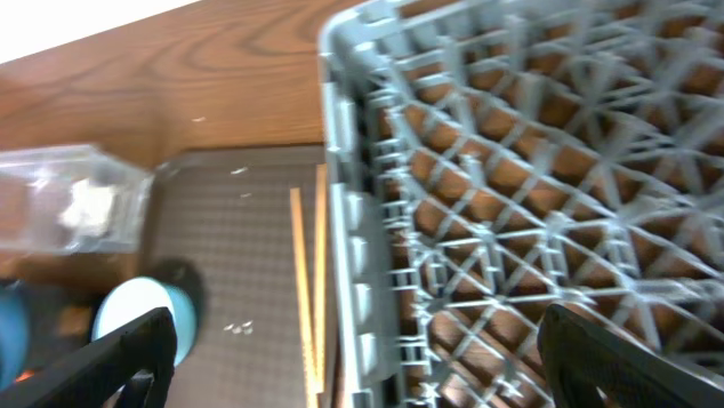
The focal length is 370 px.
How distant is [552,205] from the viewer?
325mm

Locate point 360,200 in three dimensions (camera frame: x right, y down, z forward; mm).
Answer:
(-2, -3, 332)

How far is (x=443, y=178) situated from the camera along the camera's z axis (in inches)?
14.51

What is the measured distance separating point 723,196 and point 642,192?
0.158 feet

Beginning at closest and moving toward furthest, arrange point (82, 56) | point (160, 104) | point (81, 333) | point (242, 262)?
1. point (242, 262)
2. point (81, 333)
3. point (160, 104)
4. point (82, 56)

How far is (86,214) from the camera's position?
50.8cm

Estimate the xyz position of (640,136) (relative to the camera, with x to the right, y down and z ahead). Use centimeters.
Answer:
(23.0, -5.6, 30.5)

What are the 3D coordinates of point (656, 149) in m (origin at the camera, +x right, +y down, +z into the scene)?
(0.239, -0.044, 0.299)

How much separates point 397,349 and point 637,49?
1.103 feet

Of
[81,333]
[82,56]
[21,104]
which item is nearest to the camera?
[81,333]

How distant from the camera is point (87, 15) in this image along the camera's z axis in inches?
24.15

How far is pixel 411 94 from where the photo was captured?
1.285 feet

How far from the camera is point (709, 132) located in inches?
11.18

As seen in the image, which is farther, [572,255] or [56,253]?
[56,253]

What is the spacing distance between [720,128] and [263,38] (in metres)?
0.494

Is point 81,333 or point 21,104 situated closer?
point 81,333

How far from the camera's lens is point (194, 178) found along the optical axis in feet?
1.613

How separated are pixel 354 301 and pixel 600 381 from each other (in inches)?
8.97

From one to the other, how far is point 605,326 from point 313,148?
0.328m

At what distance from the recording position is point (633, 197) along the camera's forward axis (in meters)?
0.301

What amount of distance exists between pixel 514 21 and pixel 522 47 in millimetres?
26

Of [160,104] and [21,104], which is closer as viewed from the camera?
[160,104]

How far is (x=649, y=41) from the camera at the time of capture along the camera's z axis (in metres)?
0.313
